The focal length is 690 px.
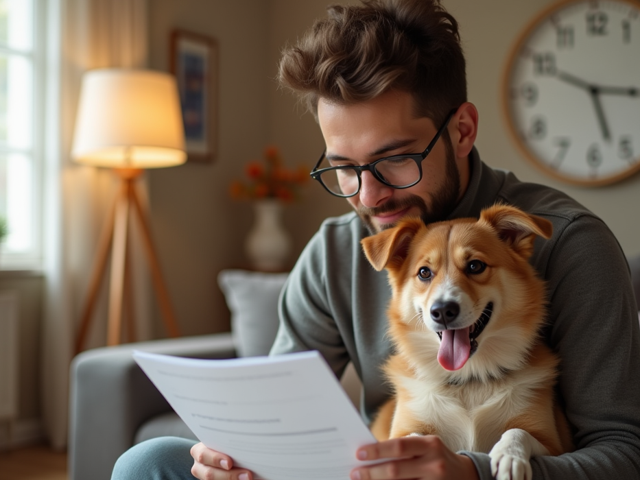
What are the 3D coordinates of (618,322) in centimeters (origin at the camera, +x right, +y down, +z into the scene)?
(47, 13, 109)

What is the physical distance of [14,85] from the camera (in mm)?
3515

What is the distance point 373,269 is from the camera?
4.87 feet

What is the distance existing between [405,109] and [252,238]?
3.03 m

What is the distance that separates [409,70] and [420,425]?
0.64 meters

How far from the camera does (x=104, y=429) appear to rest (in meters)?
2.26

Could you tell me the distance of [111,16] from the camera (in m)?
3.66

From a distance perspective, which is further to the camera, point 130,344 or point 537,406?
point 130,344

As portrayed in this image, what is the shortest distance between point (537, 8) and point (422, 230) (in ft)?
9.37

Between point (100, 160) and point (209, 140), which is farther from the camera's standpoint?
point (209, 140)

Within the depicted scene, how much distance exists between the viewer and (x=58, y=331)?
3397 millimetres

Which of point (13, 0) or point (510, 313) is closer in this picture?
point (510, 313)

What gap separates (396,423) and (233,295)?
1493mm

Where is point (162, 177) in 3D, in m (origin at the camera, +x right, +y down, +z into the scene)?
(-0.93, -0.37, 4.07)

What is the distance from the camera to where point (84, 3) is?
11.5 feet

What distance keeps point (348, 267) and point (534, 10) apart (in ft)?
9.18

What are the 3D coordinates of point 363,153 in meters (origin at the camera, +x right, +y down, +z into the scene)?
(0.08, -0.16, 1.29)

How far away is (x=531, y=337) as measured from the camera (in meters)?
1.20

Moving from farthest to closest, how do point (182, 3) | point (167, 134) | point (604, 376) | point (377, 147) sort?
point (182, 3) → point (167, 134) → point (377, 147) → point (604, 376)

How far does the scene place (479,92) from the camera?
12.7 ft

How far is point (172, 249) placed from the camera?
4154 millimetres

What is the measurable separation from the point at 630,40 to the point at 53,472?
3389 mm

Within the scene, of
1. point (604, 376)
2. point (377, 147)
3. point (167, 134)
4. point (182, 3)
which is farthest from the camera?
point (182, 3)
